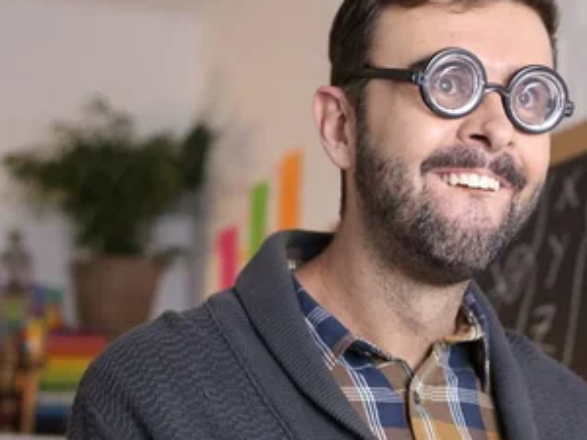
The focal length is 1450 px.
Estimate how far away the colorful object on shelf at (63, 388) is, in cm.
417.8
